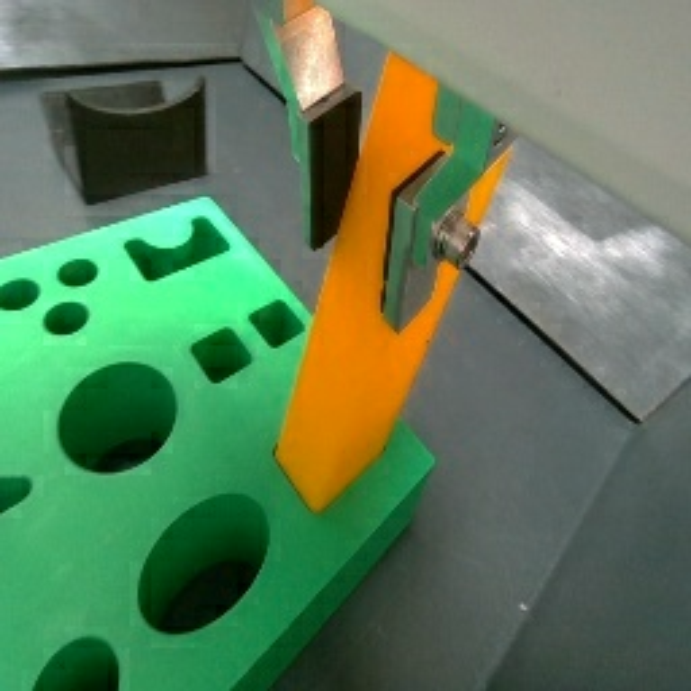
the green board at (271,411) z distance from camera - 8.8 inches
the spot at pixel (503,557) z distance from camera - 10.1 inches
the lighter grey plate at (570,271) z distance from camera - 15.2 inches
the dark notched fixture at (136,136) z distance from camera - 14.8 inches
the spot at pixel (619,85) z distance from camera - 2.1 inches
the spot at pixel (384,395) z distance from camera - 7.3 inches
